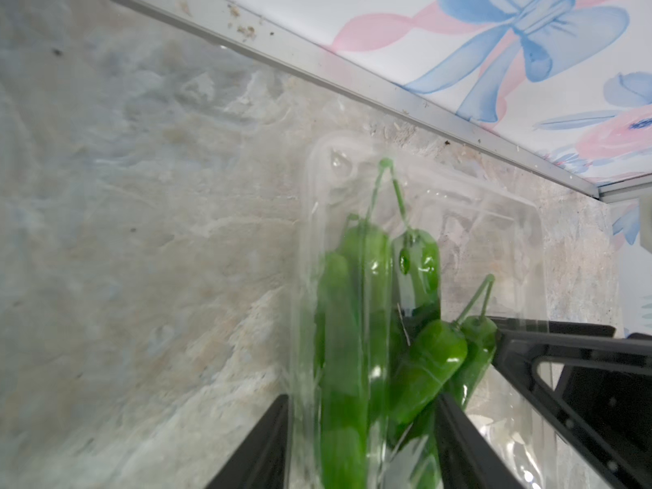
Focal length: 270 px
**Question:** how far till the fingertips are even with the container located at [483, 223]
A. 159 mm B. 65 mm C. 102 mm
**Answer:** A

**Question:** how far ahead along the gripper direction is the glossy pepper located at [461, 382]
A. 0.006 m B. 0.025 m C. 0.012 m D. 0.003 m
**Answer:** B

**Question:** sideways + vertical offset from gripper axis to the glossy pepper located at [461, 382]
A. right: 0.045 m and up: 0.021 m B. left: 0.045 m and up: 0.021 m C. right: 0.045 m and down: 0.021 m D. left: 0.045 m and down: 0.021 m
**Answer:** C

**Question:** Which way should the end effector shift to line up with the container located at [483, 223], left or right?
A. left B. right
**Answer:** B

